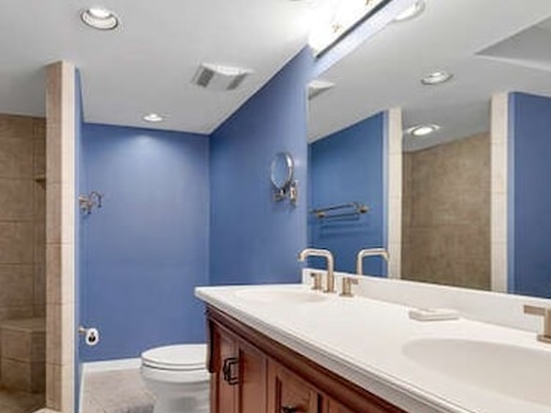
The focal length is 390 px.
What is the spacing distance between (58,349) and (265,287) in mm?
1161

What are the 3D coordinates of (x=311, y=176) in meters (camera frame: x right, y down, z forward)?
(0.16, -0.14, 1.98)

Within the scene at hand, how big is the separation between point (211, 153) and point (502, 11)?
266 cm

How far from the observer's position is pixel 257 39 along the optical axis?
1940 mm

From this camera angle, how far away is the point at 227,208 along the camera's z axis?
3131 millimetres

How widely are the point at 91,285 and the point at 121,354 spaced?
638 mm

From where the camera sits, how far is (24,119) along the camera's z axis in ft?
9.38

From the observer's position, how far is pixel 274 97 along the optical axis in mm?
2395

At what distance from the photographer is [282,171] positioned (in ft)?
7.27

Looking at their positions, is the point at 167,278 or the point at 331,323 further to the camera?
the point at 167,278

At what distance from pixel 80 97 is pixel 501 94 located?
2.27 meters

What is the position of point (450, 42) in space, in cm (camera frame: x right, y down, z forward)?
(52, -49, 135)

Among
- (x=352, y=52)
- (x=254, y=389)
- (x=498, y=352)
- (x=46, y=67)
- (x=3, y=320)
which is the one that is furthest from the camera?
(x=3, y=320)

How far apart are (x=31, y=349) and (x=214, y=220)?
5.71 ft

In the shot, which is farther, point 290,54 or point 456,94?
point 290,54

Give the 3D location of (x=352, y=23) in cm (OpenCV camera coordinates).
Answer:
(28, -70, 166)

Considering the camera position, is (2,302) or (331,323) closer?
(331,323)

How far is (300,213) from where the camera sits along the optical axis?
2055mm

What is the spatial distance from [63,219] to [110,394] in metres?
1.39

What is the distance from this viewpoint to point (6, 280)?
268cm

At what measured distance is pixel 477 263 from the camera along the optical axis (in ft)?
4.03

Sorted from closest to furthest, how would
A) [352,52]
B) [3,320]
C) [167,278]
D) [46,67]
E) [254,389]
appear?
[254,389] → [352,52] → [46,67] → [3,320] → [167,278]

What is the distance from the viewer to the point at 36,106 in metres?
2.67
